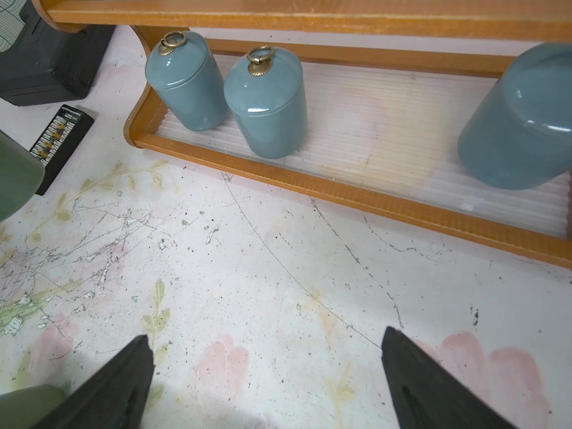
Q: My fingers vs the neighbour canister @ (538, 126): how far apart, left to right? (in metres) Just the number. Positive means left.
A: -0.172
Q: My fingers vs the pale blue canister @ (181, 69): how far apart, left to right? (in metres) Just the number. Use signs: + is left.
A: +0.088
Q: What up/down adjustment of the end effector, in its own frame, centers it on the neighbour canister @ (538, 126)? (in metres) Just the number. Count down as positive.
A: -0.064
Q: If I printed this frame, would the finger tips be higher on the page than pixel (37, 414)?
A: yes
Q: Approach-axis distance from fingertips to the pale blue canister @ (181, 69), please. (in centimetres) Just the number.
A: 21.6
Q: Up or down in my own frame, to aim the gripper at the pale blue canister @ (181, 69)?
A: up
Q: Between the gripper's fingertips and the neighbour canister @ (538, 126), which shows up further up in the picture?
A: the neighbour canister @ (538, 126)
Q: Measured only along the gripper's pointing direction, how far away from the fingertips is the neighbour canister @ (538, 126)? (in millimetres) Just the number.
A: 97
